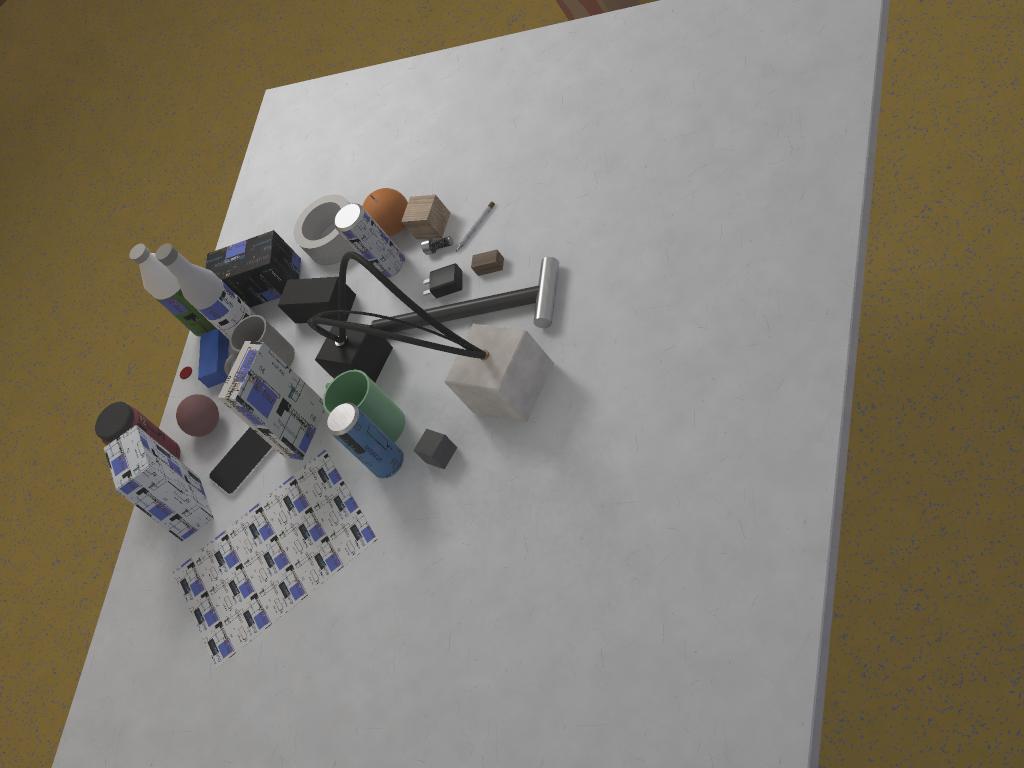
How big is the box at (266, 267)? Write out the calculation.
Actual size ≈ 13.0 cm
Edge pixels: (224, 282), (298, 256)
Size in the image = sqrt((298 - 224)^2 + (282 - 256)^2) = 78 px
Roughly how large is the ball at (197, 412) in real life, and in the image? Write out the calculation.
Actual size ≈ 6.5 cm
Edge pixels: (197, 394), (197, 436)
Size in the image = 436 - 394 = 42 px
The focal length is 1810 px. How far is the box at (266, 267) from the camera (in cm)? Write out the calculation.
Distance from the camera = focal length * actual size / size in the image = 1810 * 13.0 / 78 = 301.7 cm
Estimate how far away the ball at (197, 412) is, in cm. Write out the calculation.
Distance from the camera = focal length * actual size / size in the image = 1810 * 6.5 / 42 = 280.1 cm
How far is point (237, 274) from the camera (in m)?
2.894
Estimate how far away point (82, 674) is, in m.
2.697
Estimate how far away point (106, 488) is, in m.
4.196
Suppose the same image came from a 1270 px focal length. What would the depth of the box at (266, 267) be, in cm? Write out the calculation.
Distance from the camera = focal length * actual size / size in the image = 1270 * 13.0 / 78 = 211.7 cm
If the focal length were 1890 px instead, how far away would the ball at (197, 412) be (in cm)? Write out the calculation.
Distance from the camera = focal length * actual size / size in the image = 1890 * 6.5 / 42 = 292.5 cm
